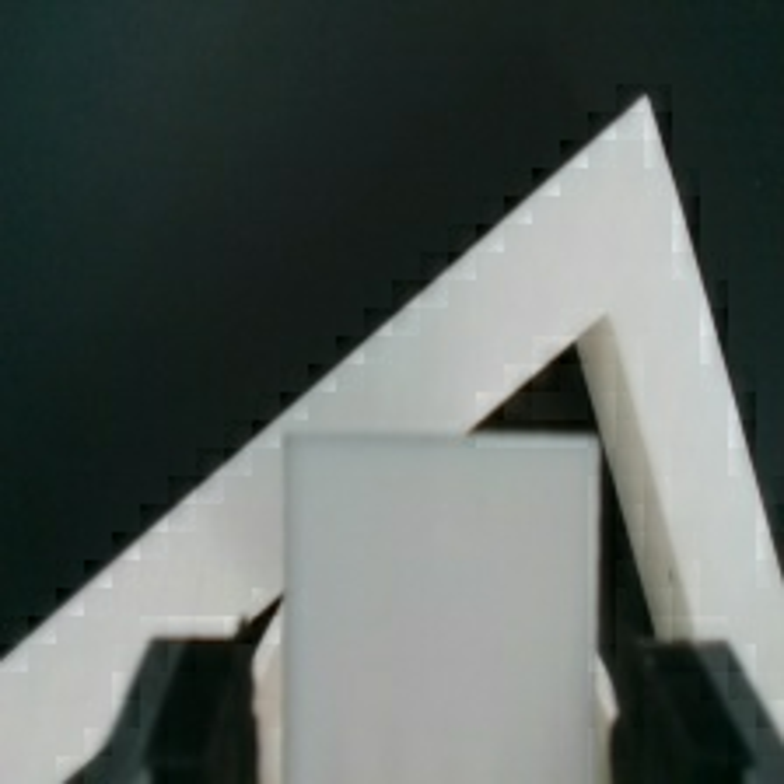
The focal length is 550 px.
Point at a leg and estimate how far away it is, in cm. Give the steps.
Location: (439, 579)
Edges: (285, 609), (596, 609)
Apparent size = 596 − 285 = 311 px
Physical size ≈ 3.6 cm
Distance from the camera = focal length × physical size / apparent size = 550 × 3.6 / 311 = 6.4 cm
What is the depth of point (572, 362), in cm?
15.3
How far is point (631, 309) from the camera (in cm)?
12.4
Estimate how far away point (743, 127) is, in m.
0.152
